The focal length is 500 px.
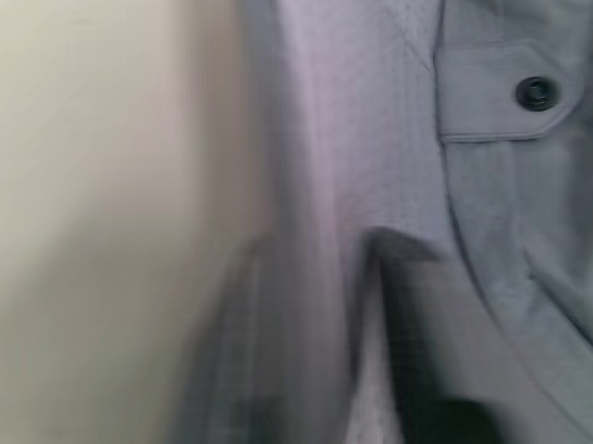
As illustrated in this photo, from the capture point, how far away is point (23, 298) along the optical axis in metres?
0.085

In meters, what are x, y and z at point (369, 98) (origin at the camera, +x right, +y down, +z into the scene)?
(0.016, -0.028, 0.112)

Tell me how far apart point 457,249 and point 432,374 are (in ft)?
0.200

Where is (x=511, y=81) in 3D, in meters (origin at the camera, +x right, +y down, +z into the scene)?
(0.052, -0.034, 0.123)

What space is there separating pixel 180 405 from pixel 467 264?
3.19 inches

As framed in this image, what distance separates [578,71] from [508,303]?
57 millimetres

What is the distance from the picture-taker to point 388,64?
4.65 inches

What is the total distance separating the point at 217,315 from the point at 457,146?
0.079 m

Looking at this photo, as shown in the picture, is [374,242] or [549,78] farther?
[549,78]

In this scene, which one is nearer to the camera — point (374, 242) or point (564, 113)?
point (374, 242)

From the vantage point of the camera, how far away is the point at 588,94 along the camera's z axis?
0.119m

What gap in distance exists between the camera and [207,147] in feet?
0.333

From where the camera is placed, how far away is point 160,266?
0.311 ft

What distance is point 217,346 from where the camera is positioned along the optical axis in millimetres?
65

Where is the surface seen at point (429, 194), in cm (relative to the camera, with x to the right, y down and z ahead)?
(3.1, -0.7, 11.9)

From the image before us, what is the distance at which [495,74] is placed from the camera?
0.408 ft

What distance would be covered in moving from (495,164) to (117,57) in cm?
8.9

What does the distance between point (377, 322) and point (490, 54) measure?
81mm

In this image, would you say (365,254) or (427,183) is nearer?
(365,254)

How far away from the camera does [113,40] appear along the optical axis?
0.329ft

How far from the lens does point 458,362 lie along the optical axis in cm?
6.5
